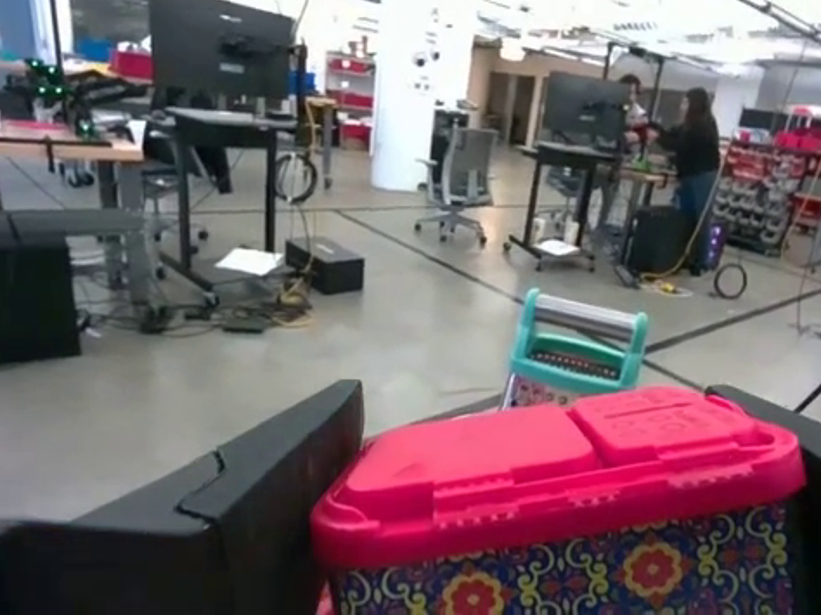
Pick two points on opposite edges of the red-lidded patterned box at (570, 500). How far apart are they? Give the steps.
Physical size ≈ 6.1 cm
Opposite edges: (319, 500), (792, 500)
Size in the image = 792 - 319 = 473 px
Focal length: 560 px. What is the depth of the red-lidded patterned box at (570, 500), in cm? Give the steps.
Depth = focal length · physical size / size in the image = 560 · 6.1 / 473 = 7.2 cm
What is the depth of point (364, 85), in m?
5.957
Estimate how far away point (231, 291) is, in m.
3.251
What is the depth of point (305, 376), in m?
2.564
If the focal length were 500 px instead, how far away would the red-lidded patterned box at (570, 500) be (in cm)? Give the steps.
Depth = focal length · physical size / size in the image = 500 · 6.1 / 473 = 6.4 cm
